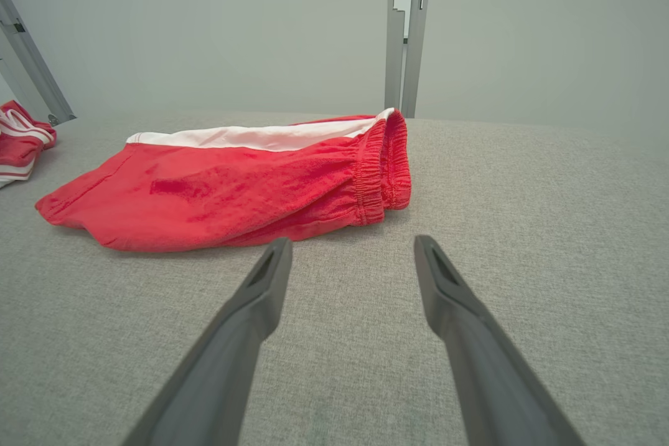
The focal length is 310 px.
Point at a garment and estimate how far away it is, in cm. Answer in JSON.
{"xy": [229, 185], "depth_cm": 23.7}
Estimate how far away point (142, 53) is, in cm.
77.3
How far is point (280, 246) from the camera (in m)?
0.10
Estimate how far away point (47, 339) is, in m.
0.20
